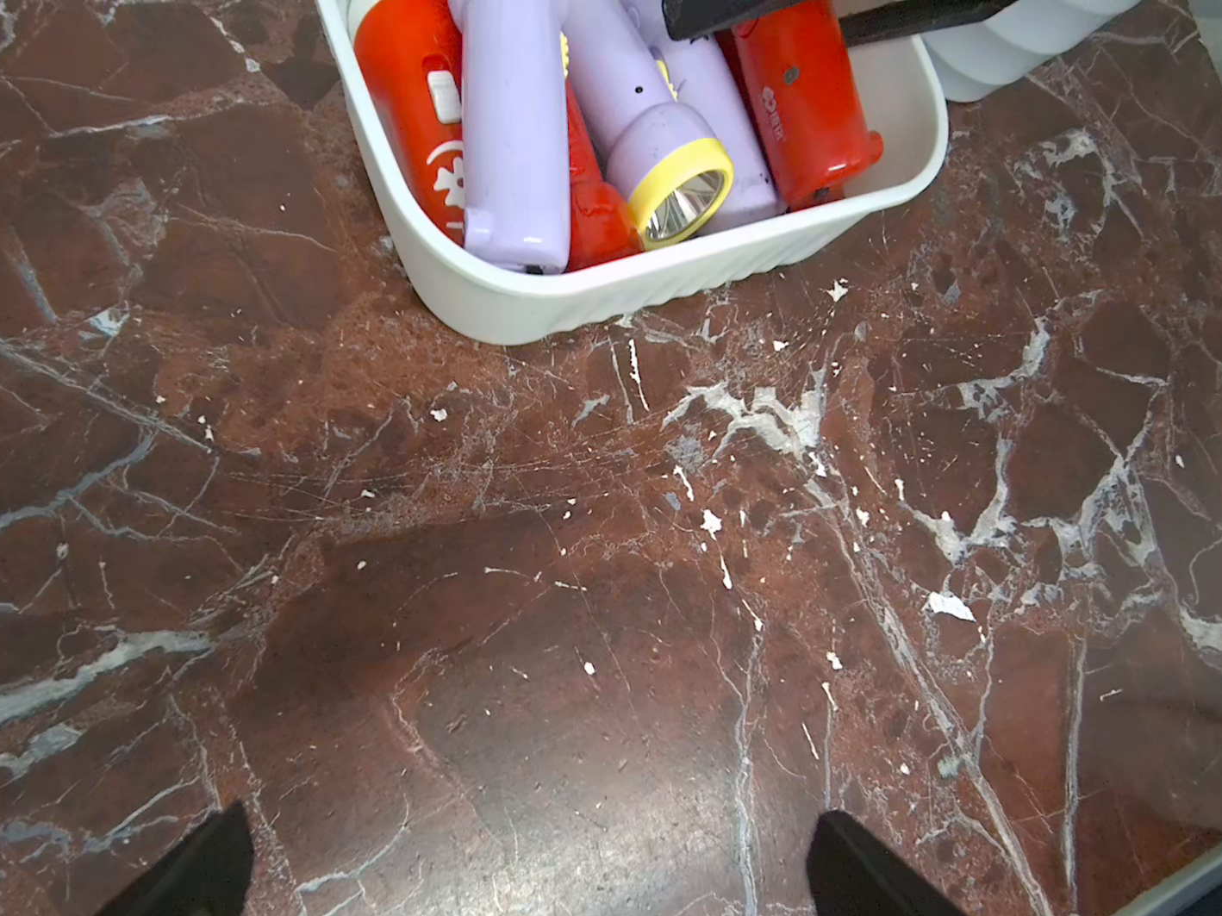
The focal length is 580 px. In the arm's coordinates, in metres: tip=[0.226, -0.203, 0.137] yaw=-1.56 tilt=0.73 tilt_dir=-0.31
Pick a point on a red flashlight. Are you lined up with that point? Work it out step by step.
Red flashlight: pixel (820, 145)
Where the gripper would land if lowered vertically: (436, 735)
Offset right in the picture ~ 0.142 m
Offset up in the picture ~ 0.215 m
Picture right, in the arm's axes = (cos(yaw), sin(yaw)) = (cos(-1.56), sin(-1.56)) = (0.011, -1.000)
Picture up, in the arm's axes = (-sin(yaw), cos(yaw)) = (1.000, 0.011)
Move = offset right * picture right + offset up * picture up = 0.142 * (0.011, -1.000) + 0.215 * (1.000, 0.011) = (0.217, -0.140) m
New position = tip + move = (0.226, -0.203) + (0.217, -0.140) = (0.443, -0.343) m
Length of the move = sqrt(0.217**2 + (-0.140)**2) = 0.258 m
Lined up (within 0.02 m)? 0.258 >= 0.02, so no
